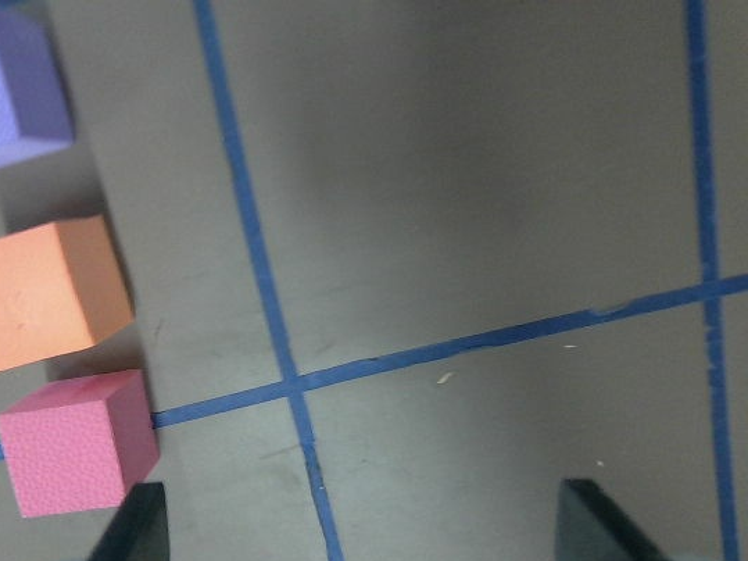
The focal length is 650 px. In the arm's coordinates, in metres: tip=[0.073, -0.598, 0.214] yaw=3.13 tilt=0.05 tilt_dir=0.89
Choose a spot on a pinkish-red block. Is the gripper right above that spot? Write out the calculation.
Pinkish-red block: at (79, 445)
Going straight down, the gripper lands at: (355, 306)
Offset right in the image ≈ -0.141 m
Offset up in the image ≈ -0.059 m
Image right, in the arm's axes = (cos(yaw), sin(yaw)) = (cos(3.13), sin(3.13)) = (-1.000, 0.012)
Image up, in the arm's axes = (-sin(yaw), cos(yaw)) = (-0.012, -1.000)
Move = offset right × image right + offset up × image up = -0.141 × (-1.000, 0.012) + (-0.059) × (-0.012, -1.000) = (0.142, 0.057) m
Goal = tip + move = (0.073, -0.598) + (0.142, 0.057) = (0.215, -0.541) m
Distance to move = √(0.142² + 0.057²) = 0.153 m
Lined up (within 0.02 m)? 0.153 ≥ 0.02, so no
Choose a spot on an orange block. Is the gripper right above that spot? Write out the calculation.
Orange block: at (43, 295)
Going straight down, the gripper lands at: (355, 306)
Offset right in the image ≈ -0.151 m
Offset up in the image ≈ 0.019 m
Image right, in the arm's axes = (cos(yaw), sin(yaw)) = (cos(3.13), sin(3.13)) = (-1.000, 0.012)
Image up, in the arm's axes = (-sin(yaw), cos(yaw)) = (-0.012, -1.000)
Move = offset right × image right + offset up × image up = -0.151 × (-1.000, 0.012) + 0.019 × (-0.012, -1.000) = (0.151, -0.021) m
Goal = tip + move = (0.073, -0.598) + (0.151, -0.021) = (0.224, -0.619) m
Distance to move = √(0.151² + (-0.021)²) = 0.152 m
Lined up (within 0.02 m)? 0.152 ≥ 0.02, so no
